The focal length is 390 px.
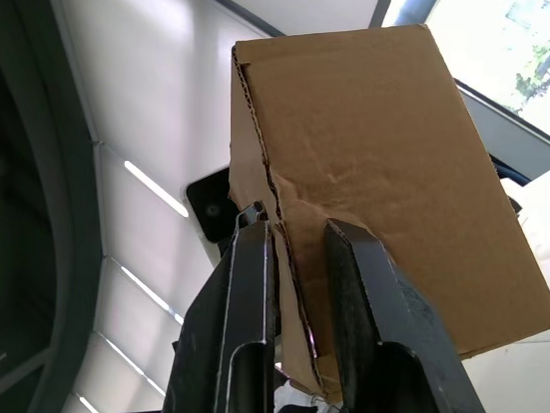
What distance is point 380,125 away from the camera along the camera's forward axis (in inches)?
4.65

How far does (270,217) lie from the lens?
0.389 ft

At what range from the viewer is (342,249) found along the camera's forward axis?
0.083 meters

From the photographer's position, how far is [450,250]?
109 mm

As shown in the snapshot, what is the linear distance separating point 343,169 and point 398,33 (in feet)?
0.205

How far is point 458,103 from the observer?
129 millimetres

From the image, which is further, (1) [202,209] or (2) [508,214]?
(1) [202,209]

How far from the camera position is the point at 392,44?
13.3 cm

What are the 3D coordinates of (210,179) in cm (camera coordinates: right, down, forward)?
(-4.0, -1.7, 24.3)

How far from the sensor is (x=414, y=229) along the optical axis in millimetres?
110

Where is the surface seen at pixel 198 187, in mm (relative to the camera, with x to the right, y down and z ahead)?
(-47, -12, 242)

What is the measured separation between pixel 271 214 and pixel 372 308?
2.20 inches

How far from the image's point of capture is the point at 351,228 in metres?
0.090

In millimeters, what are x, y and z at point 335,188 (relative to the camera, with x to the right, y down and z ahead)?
(17, -5, 110)

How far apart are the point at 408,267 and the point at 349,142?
39 millimetres

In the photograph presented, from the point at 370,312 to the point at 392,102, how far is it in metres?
0.079

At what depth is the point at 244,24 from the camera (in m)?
1.180

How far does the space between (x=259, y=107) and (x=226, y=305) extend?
6.6cm

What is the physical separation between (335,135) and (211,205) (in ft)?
0.458

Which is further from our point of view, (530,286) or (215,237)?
(215,237)
